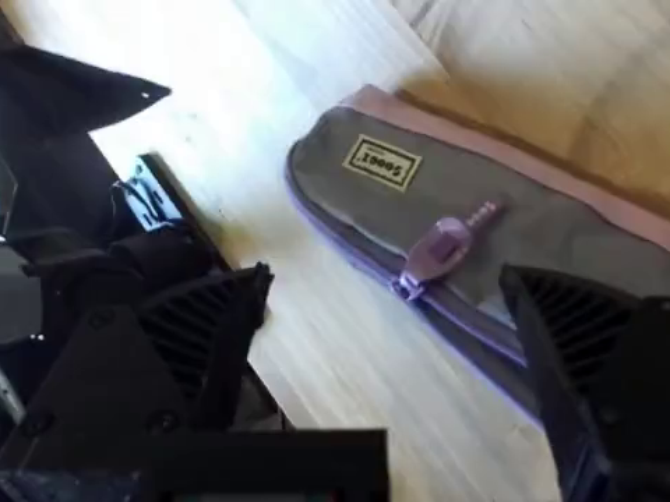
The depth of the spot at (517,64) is 25.5 centimeters.
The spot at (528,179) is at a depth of 23.8 centimeters.
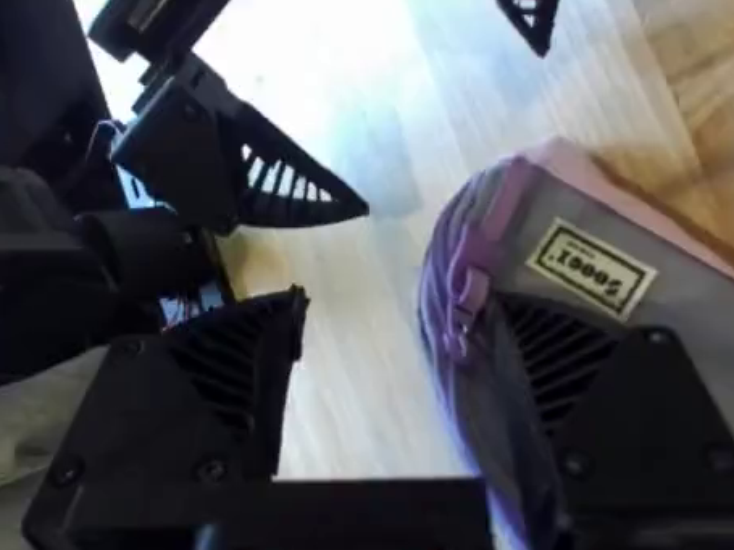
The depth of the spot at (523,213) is 20.9 centimeters.
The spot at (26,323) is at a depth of 32.1 centimeters.
